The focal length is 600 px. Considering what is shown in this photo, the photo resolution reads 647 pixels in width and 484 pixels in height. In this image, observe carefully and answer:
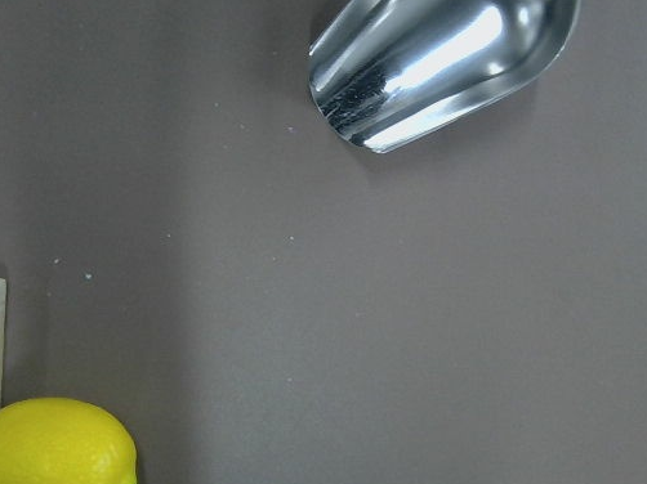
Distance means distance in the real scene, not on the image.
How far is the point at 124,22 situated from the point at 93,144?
6.9 centimetres

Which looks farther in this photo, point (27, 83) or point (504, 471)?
point (504, 471)

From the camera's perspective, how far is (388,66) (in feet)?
1.040

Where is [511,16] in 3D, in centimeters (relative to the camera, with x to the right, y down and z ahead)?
(9.9, -11.9, 30.9)

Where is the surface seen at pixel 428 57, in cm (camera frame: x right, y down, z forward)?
(5.6, -9.9, 31.5)

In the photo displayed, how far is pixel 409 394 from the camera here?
14.35 inches

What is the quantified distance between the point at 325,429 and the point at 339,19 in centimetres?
23.7

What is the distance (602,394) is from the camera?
370 mm

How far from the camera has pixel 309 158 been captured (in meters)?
0.341

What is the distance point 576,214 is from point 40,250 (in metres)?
0.312

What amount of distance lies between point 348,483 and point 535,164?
226 mm

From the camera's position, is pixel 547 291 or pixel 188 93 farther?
pixel 547 291

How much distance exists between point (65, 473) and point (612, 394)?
0.319 metres

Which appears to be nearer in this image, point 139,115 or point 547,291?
point 139,115

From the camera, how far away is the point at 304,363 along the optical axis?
1.177ft

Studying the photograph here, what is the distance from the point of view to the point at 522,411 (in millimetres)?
369

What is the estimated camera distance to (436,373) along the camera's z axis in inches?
14.30

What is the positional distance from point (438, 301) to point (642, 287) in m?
0.128

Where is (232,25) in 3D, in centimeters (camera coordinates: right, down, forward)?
(-5.0, -12.0, 32.9)

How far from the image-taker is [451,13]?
0.310 m

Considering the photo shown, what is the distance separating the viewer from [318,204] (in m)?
0.345
